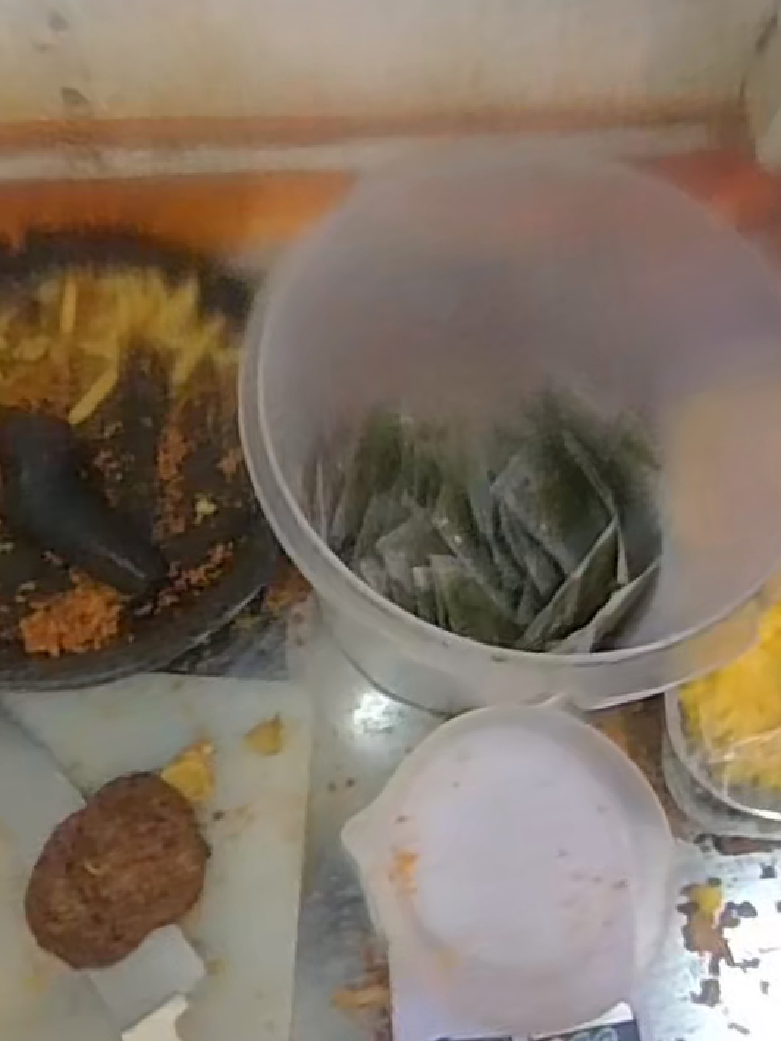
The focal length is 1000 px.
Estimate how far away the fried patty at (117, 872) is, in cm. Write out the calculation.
Edge pixels: (29, 929), (198, 817)
True size: about 11.0 cm
Size in the image = sqrt((198 - 29)^2 + (929 - 817)^2) = 203 px
Depth = focal length * true size / size in the image = 1000 * 11.0 / 203 = 54.2 cm
